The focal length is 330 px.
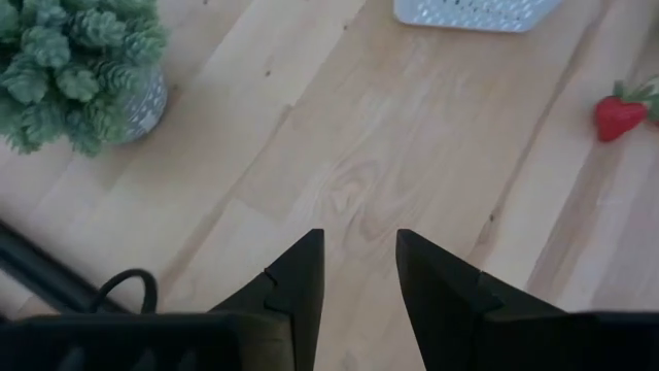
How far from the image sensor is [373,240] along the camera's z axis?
0.870ft

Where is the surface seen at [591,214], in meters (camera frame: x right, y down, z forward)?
(0.207, 0.021, 0.263)

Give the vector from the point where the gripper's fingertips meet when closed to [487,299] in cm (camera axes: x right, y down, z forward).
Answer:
(1.9, 0.2, -4.7)

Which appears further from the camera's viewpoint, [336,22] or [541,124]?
[336,22]

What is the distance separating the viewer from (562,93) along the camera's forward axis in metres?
0.28

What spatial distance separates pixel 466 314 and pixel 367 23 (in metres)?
0.30

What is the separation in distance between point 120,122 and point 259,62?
5.19 inches

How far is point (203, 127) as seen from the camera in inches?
11.38

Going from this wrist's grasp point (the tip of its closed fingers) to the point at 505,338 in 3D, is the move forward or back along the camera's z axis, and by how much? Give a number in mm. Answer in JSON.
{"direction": "back", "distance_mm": 59}

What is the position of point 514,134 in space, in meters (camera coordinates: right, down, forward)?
(0.153, -0.046, 0.278)

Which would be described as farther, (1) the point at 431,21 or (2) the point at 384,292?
(1) the point at 431,21

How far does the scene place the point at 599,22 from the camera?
296mm

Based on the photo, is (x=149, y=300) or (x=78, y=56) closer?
(x=78, y=56)

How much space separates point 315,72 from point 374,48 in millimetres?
57

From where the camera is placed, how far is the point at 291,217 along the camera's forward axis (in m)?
0.27

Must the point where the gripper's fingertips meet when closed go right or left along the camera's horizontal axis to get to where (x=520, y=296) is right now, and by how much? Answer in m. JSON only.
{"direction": "right", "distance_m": 0.026}

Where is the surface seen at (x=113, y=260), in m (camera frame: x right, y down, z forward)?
(-0.177, 0.058, 0.268)

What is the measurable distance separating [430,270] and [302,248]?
33 mm

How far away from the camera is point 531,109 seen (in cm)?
28.2

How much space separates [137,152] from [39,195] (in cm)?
9.0

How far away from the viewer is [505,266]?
258 mm

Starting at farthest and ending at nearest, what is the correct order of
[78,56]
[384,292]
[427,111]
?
[427,111] → [384,292] → [78,56]

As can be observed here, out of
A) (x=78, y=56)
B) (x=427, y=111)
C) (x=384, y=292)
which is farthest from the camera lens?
(x=427, y=111)

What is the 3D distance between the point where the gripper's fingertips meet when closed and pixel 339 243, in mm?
158

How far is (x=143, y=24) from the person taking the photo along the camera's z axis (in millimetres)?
213

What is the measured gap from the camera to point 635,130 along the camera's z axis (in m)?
0.28

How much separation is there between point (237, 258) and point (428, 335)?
0.693ft
